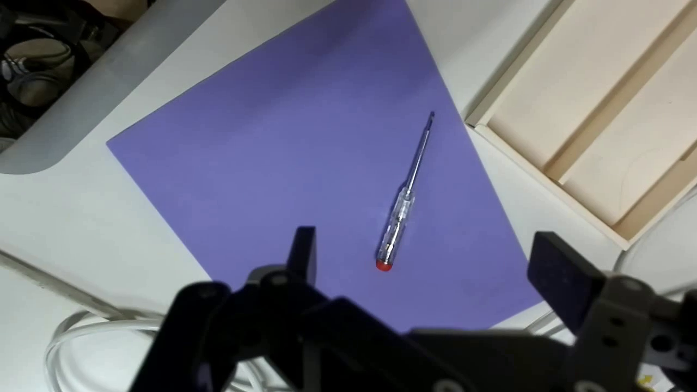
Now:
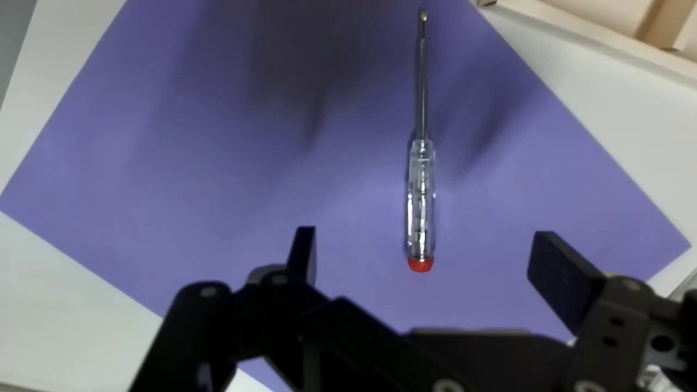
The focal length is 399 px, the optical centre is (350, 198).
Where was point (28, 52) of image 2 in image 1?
[178, 55]
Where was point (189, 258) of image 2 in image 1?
[230, 219]
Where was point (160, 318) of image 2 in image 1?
[191, 255]
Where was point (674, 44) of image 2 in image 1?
[559, 180]
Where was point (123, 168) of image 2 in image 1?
[209, 147]
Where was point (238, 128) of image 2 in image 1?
[296, 145]
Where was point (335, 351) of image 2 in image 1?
on the gripper
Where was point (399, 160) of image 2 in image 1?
[389, 197]
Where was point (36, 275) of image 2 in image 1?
[113, 200]
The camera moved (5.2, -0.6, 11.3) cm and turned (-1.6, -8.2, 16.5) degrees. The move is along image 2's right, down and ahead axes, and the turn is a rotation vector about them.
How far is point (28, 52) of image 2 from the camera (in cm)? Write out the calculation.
In image 1: (178, 55)
Lens distortion: small
Corrected for the turn = (178, 55) rotated by (1.6, 8.2, -16.5) degrees = (208, 95)
Parallax in x = 208 − 28 = 180 px
Pixels from centre = 208 − 350 = -142 px
Depth = (focal length × move right − pixels from centre × move ahead) ÷ parallax = (399 × 5.2 − (-142) × 11.3) ÷ 180 = (2074.8 − (-1604.6)) ÷ 180 = 3679.4 ÷ 180 = 20.4 cm
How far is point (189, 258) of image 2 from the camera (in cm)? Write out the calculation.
In image 1: (230, 219)
Lens distortion: small
Corrected for the turn = (230, 219) rotated by (1.6, 8.2, -16.5) degrees = (298, 232)
Parallax in x = 298 − 189 = 109 px
Pixels from centre = 298 − 350 = -52 px
Depth = (focal length × move right − pixels from centre × move ahead) ÷ parallax = (399 × 5.2 − (-52) × 11.3) ÷ 109 = (2074.8 − (-587.6)) ÷ 109 = 2662.4 ÷ 109 = 24.4 cm
